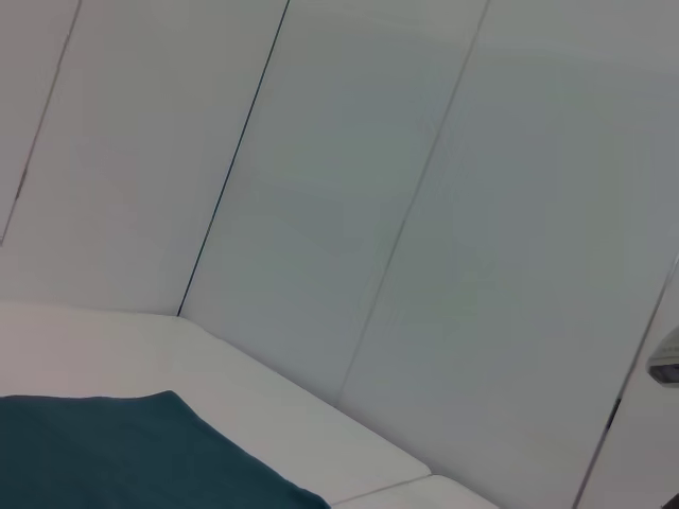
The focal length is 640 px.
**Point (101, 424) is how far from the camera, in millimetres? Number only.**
663

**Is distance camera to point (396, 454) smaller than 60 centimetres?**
No.

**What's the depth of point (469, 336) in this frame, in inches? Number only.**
36.8

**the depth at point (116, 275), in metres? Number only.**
1.085

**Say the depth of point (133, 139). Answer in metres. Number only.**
1.032

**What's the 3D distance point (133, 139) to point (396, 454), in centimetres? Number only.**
63.1

